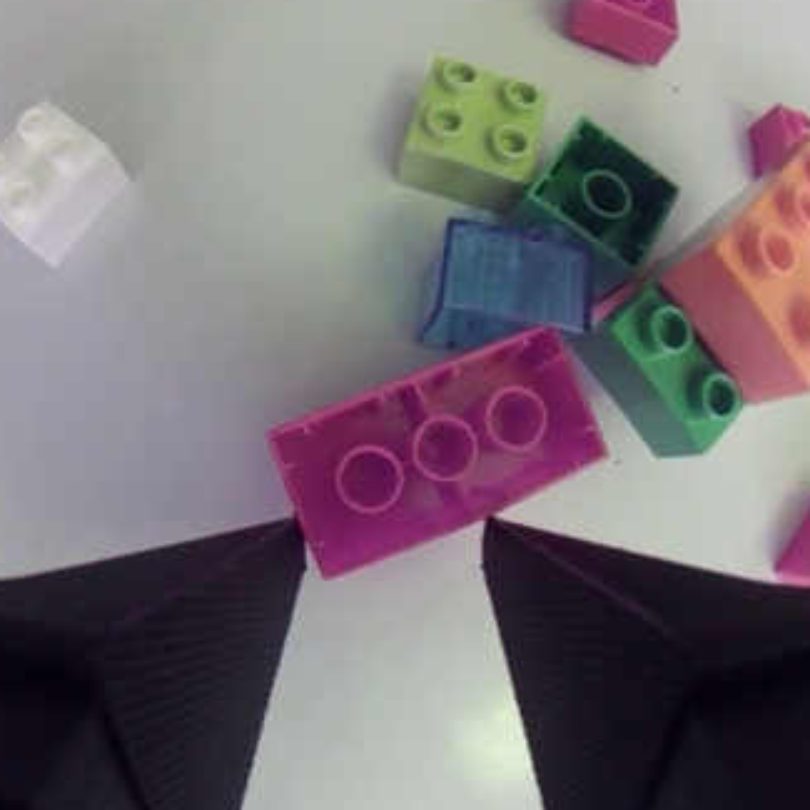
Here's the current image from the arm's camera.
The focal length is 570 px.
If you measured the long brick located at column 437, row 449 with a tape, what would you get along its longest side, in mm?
About 60 millimeters, I think.
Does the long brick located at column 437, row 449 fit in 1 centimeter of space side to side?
No.
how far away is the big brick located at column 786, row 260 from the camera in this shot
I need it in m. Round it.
Maybe 0.08 meters.
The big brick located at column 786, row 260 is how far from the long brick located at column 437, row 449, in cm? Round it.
It comes to 7 centimeters.
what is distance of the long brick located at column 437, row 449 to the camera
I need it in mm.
The camera is 106 millimeters from the long brick located at column 437, row 449.
